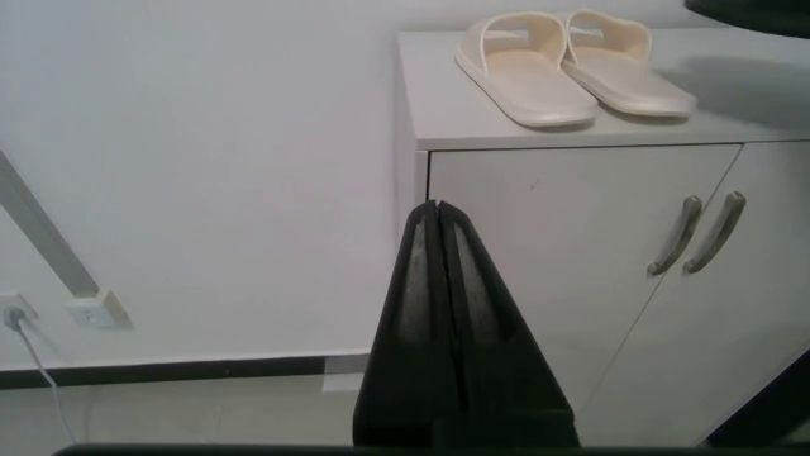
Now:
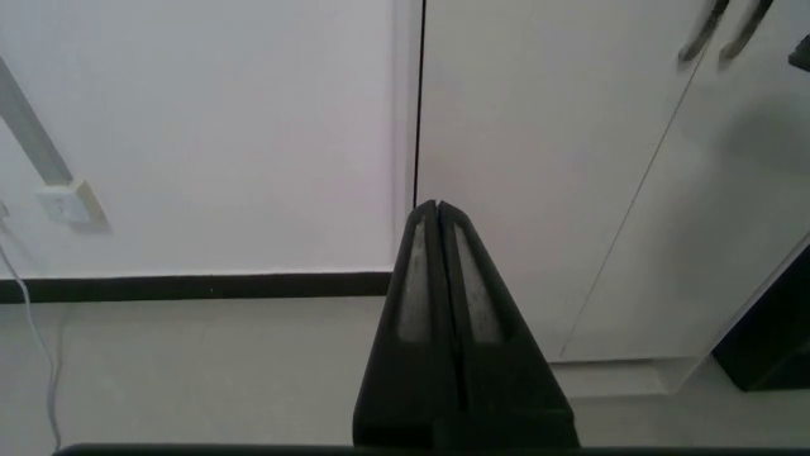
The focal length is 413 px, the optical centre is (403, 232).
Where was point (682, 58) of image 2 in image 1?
[652, 272]
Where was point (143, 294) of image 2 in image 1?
[163, 376]
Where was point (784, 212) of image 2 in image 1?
[745, 360]
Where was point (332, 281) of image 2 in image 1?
[338, 361]
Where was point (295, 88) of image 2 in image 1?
[305, 216]
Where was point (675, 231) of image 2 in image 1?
[648, 376]
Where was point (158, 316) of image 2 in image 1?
[178, 396]
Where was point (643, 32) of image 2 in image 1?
[618, 256]
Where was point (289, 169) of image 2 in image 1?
[299, 277]
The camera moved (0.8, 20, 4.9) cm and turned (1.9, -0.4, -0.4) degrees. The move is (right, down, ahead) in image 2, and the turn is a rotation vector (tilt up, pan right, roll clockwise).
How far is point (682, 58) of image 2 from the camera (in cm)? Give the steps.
In image 1: (652, 272)
Lens distortion: small
With the camera's turn undone = (652, 272) rotated by (-1.9, 0.4, 0.4) degrees = (657, 288)
Parallax in y = 288 - 58 = 230 px
Pixels from centre = 288 - 232 = 56 px
Depth = (focal length × move down - pixels from centre × move ahead) / parallax = (413 × 20 - 56 × 4.9) / 230 = (8260 - 274.4) / 230 = 7985.6 / 230 = 34.7 cm
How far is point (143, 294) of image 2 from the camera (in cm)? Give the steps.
In image 1: (163, 376)
Lens distortion: small
With the camera's turn undone = (163, 376) rotated by (-1.9, 0.4, 0.4) degrees = (163, 389)
Parallax in y = 389 - 294 = 95 px
Pixels from centre = 389 - 232 = 157 px
Depth = (focal length × move down - pixels from centre × move ahead) / parallax = (413 × 20 - 157 × 4.9) / 95 = (8260 - 769.3) / 95 = 7490.7 / 95 = 78.8 cm
